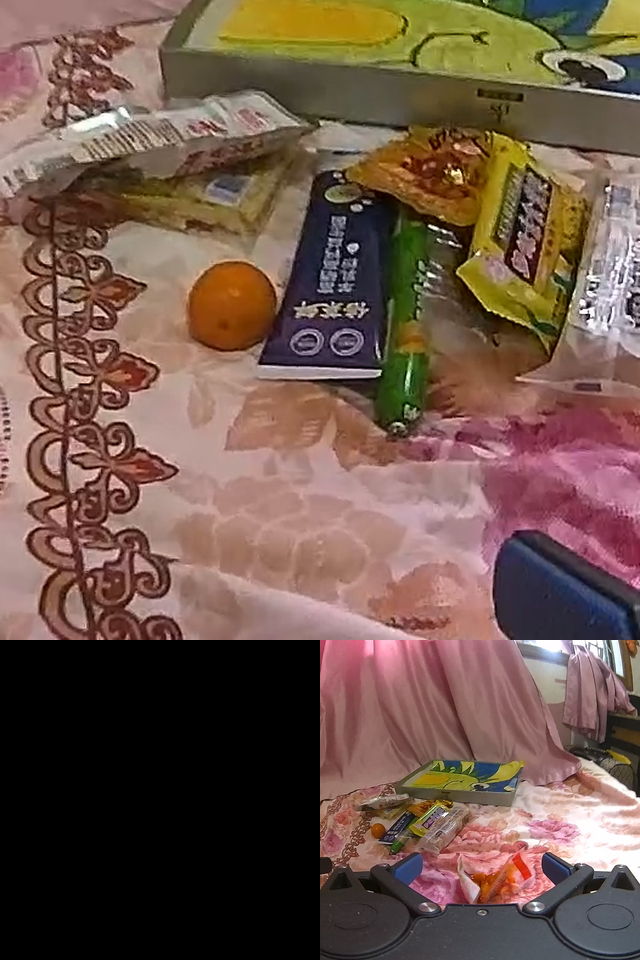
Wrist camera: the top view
(1) In this image, which is closer: the small orange at pixel x=232, y=302 or the grey tray at pixel x=480, y=107?
Solution: small orange
(2) How far is the surface at x=179, y=359 from me, looking through this camera? In mm, please. Digits only.
Solution: 331
(3) Determine whether the surface at x=346, y=144 or the surface at x=347, y=353 is closer to the camera.
Solution: surface at x=347, y=353
(4) Which sits closer to the camera, the surface at x=604, y=306 or the surface at x=234, y=42, in this frame?
Solution: surface at x=604, y=306
(5) Give the depth of the surface at x=194, y=216 relative to the camera. In mm, please. Digits only.
Solution: 394
(6) Estimate the distance from the camera to the surface at x=579, y=129. In mm, please. Digits only.
Solution: 446
(7) Could you work out the distance between the grey tray at pixel x=480, y=107 and the surface at x=179, y=359? In mm, please. Digits only.
Solution: 216
